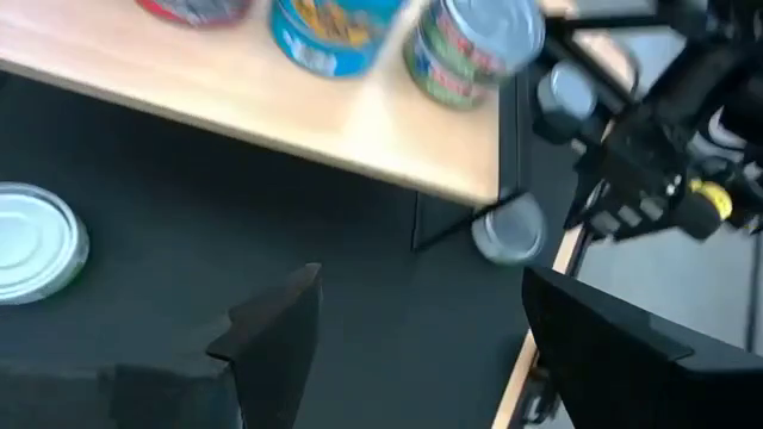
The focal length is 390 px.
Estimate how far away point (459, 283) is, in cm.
43.5
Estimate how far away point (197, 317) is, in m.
0.331
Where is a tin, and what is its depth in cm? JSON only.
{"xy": [45, 243], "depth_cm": 28.0}
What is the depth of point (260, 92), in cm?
25.3
